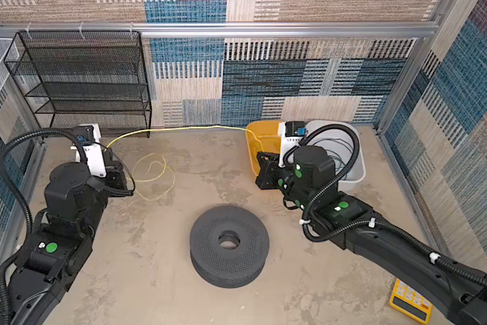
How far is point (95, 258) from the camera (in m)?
0.94
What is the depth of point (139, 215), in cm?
101.4
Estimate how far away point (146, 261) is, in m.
0.93
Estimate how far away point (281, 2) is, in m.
0.94
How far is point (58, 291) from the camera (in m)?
0.49
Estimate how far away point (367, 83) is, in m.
1.16
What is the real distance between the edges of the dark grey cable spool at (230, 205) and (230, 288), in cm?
21.0
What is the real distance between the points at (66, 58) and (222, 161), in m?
0.56
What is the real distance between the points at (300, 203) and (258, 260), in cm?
28.0
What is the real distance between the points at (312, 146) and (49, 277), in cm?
46.8
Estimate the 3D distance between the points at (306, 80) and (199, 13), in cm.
41.5
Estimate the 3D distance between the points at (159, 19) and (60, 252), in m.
0.71
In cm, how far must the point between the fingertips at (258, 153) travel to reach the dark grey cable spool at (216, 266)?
28.6
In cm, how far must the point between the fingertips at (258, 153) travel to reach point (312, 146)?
19.3
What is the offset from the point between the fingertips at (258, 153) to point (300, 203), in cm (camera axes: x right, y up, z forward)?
4.9, -9.7, -16.2
